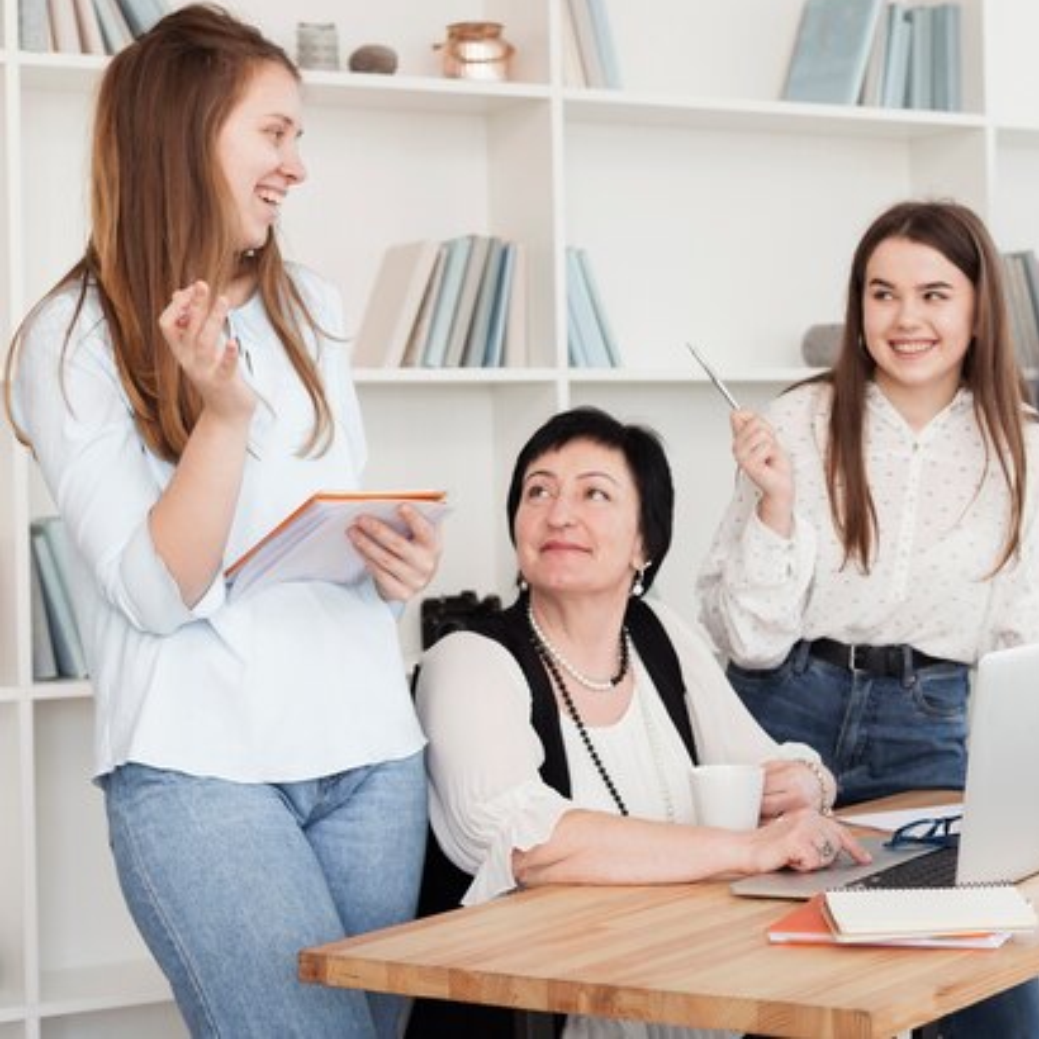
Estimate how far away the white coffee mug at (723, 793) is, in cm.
238.9
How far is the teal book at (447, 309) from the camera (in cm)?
365.4
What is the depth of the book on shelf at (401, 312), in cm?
365.2
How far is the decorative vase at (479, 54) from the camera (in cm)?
371.3
